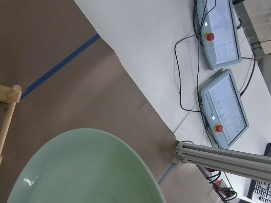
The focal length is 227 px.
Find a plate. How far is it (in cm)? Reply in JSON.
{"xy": [87, 185], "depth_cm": 21.8}
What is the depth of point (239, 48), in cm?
100.2
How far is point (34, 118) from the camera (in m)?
0.444
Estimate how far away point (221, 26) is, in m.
0.926
